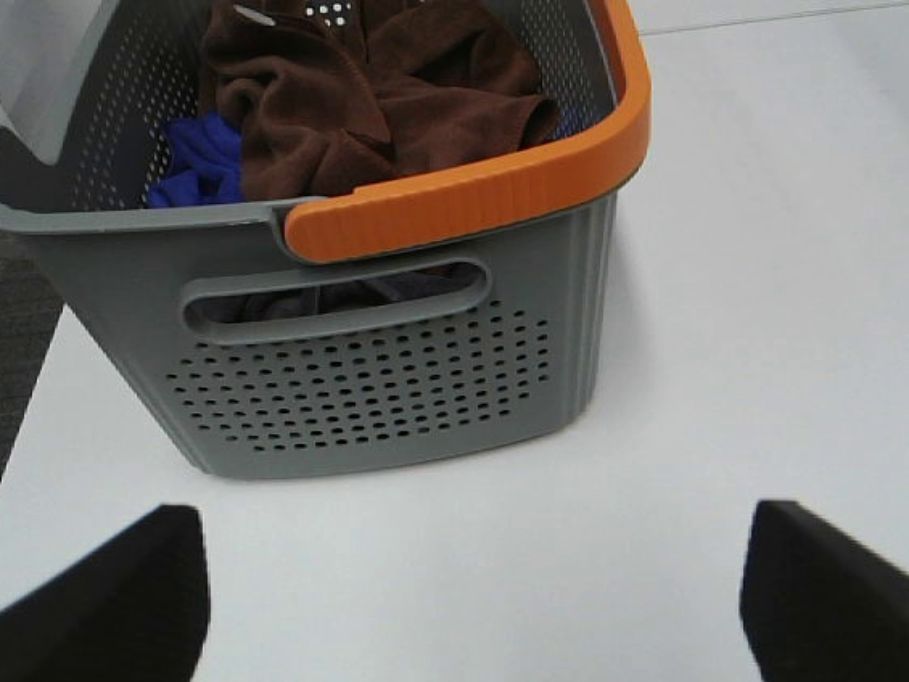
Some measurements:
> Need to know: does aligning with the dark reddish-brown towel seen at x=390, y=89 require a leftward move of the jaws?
yes
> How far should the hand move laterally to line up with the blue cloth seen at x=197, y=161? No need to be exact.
About 16 centimeters left, I think.
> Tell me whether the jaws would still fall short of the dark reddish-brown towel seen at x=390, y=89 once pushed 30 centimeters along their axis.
yes
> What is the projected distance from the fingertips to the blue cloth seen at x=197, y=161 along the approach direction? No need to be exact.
About 39 centimeters, forward only.
